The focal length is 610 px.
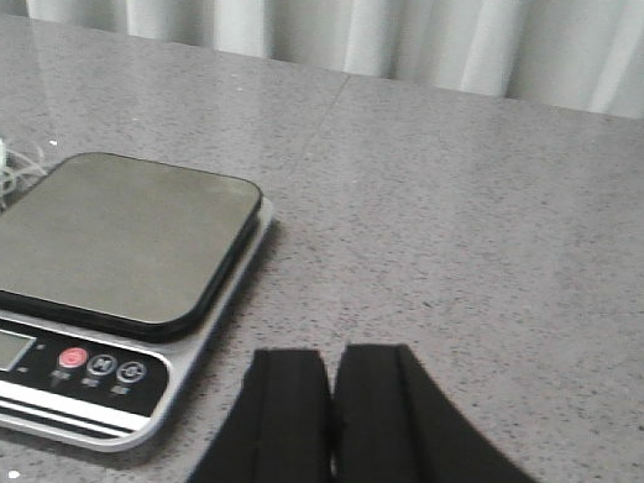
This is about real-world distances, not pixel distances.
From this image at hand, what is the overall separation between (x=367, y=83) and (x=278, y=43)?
0.120 metres

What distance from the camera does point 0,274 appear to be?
0.313m

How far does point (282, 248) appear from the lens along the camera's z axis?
0.410 meters

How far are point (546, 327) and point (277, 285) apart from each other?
166mm

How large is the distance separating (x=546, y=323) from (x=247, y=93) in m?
0.377

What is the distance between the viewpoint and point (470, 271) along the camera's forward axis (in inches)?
16.14

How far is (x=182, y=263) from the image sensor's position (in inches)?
13.07

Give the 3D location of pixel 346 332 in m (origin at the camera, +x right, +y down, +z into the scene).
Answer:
(0.014, 0.053, 0.352)

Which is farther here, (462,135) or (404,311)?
(462,135)

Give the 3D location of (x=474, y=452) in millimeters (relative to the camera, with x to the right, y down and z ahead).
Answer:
(19, 27, 78)

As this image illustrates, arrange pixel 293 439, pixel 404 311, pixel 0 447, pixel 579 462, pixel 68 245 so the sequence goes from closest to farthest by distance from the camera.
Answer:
pixel 293 439
pixel 0 447
pixel 579 462
pixel 68 245
pixel 404 311

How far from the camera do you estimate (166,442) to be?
285 millimetres

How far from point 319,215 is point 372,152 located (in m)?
0.116

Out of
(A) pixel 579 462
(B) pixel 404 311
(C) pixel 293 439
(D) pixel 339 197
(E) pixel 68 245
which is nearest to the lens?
(C) pixel 293 439

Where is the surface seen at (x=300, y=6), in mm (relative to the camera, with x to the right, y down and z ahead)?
(-24, -264, 680)

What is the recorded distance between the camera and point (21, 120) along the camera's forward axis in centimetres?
52.3

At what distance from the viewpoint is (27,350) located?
11.52 inches

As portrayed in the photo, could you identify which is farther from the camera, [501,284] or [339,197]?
[339,197]

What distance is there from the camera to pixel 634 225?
1.557 ft

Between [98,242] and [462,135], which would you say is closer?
[98,242]

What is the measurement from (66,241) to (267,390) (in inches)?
10.96

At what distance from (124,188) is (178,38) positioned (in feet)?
1.328

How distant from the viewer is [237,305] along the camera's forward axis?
0.362m
